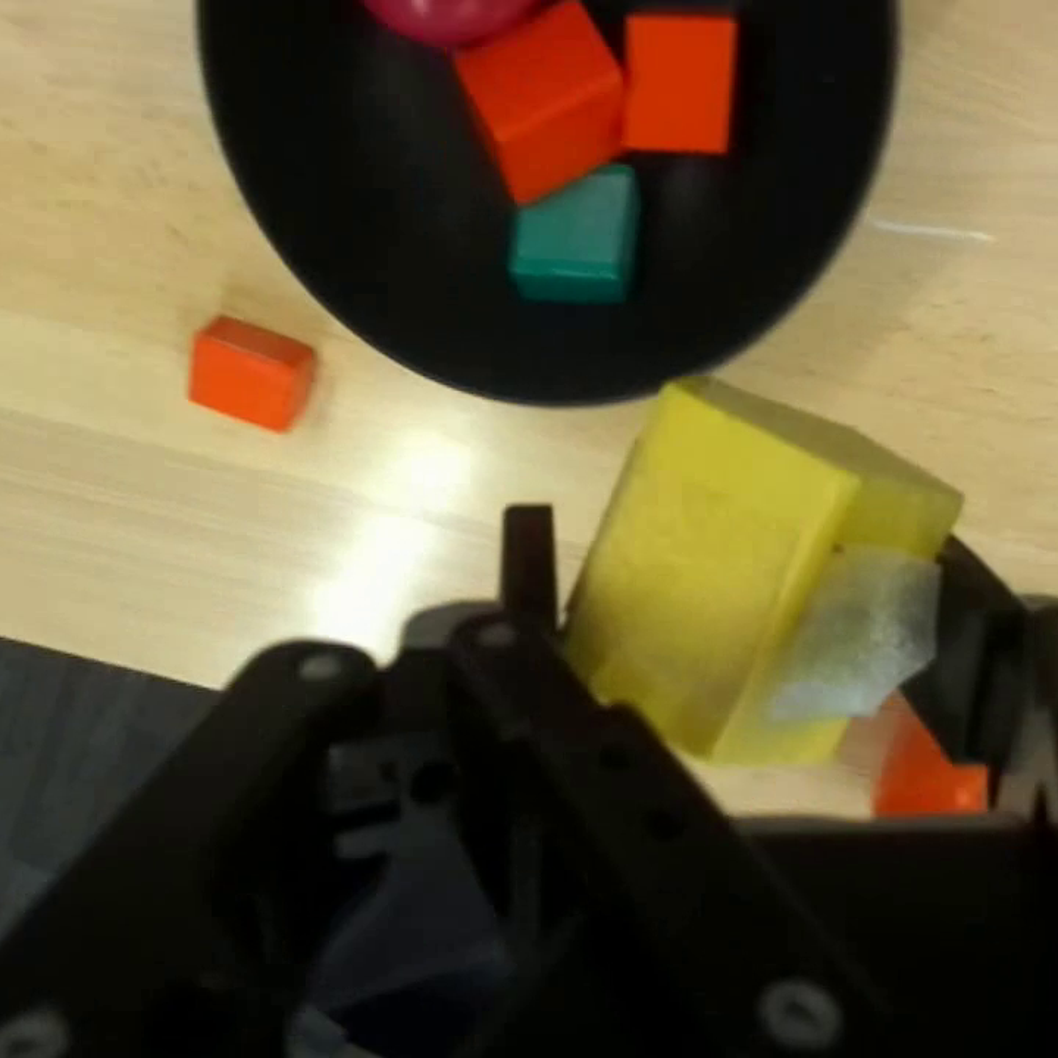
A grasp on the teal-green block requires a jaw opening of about four centimetres.
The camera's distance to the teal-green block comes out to thirty-one centimetres.
